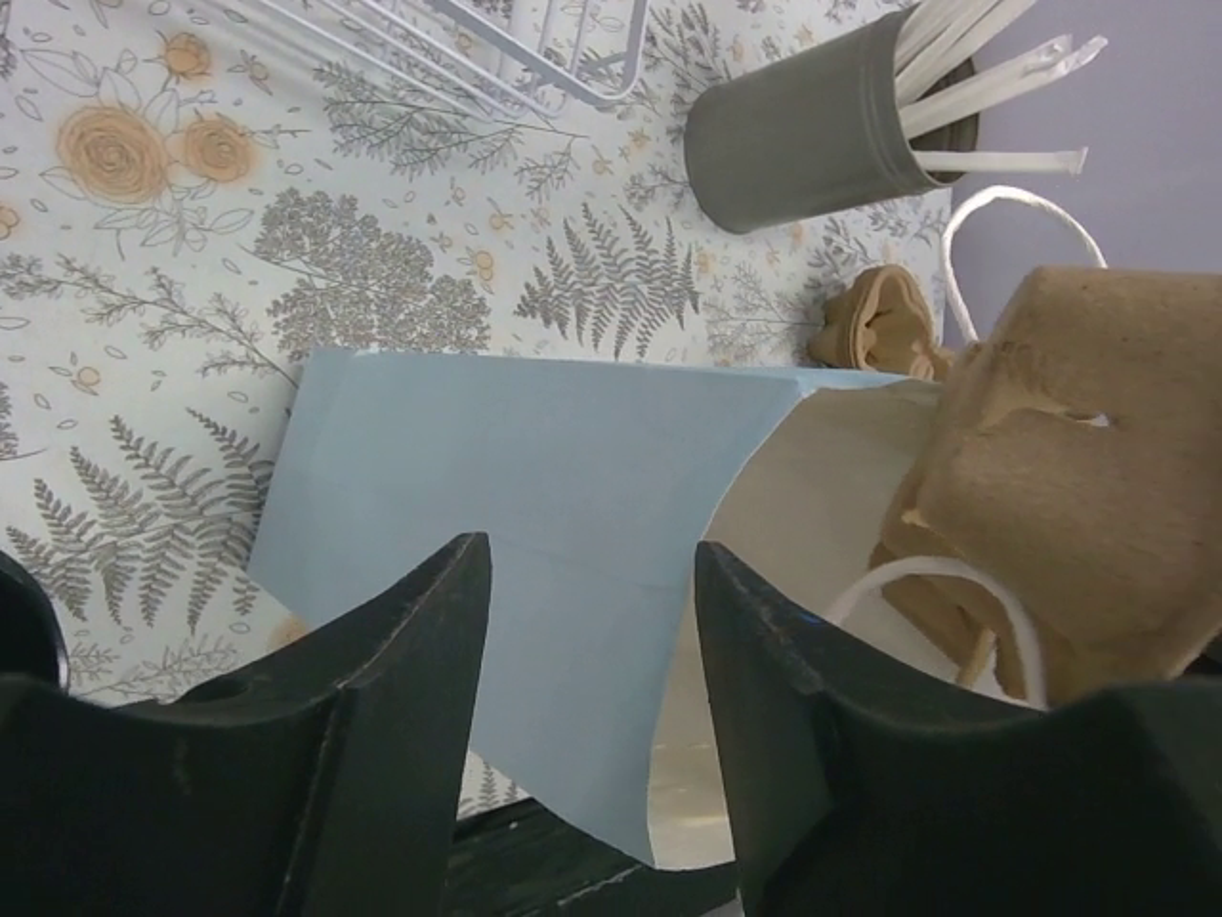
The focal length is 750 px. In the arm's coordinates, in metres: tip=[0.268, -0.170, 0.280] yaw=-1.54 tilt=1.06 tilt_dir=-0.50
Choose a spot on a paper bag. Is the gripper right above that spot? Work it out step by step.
Paper bag: at (596, 469)
Going straight down, the gripper lands at: (220, 493)
Error right in the image ≈ 0.023 m
Error up in the image ≈ 0.016 m
Image right, in the arm's axes = (cos(yaw), sin(yaw)) = (cos(-1.54), sin(-1.54)) = (0.031, -1.000)
Image up, in the arm's axes = (-sin(yaw), cos(yaw)) = (1.000, 0.031)
Move = error right * image right + error up * image up = 0.023 * (0.031, -1.000) + 0.016 * (1.000, 0.031) = (0.017, -0.023) m
New position = tip + move = (0.268, -0.170) + (0.017, -0.023) = (0.285, -0.193) m
Distance to move = sqrt(0.017^2 + (-0.023)^2) = 0.029 m
Lined up (within 0.02 m)? 0.029 >= 0.02, so no
